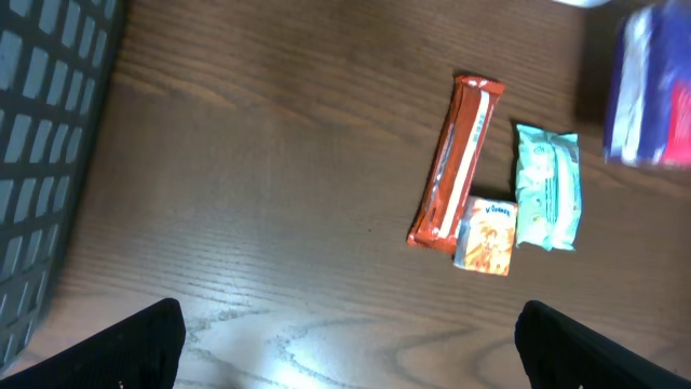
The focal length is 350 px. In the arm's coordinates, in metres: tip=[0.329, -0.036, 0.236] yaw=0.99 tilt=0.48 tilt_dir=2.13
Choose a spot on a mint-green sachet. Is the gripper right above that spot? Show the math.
Mint-green sachet: pixel (547, 176)
Where the gripper would land: (290, 224)
Error right in the picture ≈ 0.246 m
Error up in the picture ≈ 0.050 m
Picture right, in the arm's axes = (cos(yaw), sin(yaw)) = (cos(0.99), sin(0.99)) = (0.549, 0.836)
Picture up, in the arm's axes = (-sin(yaw), cos(yaw)) = (-0.836, 0.549)
Move = error right · picture right + error up · picture up = 0.246 · (0.549, 0.836) + 0.050 · (-0.836, 0.549) = (0.093, 0.233) m
Goal = tip + move = (0.329, -0.036) + (0.093, 0.233) = (0.422, 0.197) m
Distance to move = √(0.093² + 0.233²) = 0.251 m
Lined up (within 0.02 m)? 0.251 ≥ 0.02, so no
